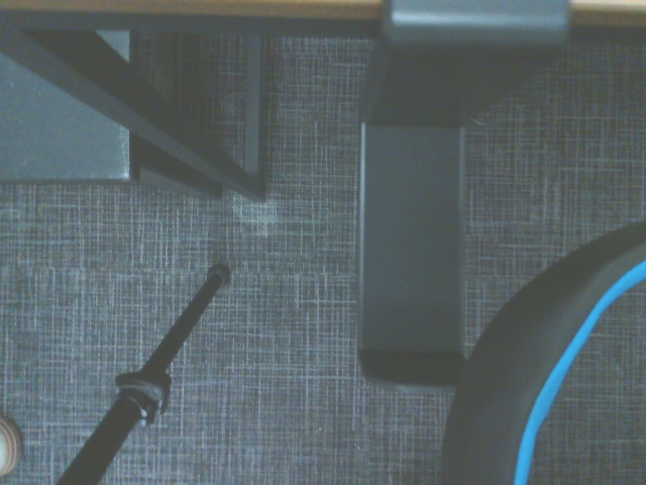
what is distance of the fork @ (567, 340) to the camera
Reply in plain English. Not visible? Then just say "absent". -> absent
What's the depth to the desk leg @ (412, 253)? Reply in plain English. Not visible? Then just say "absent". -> Close to 23.0 centimeters.
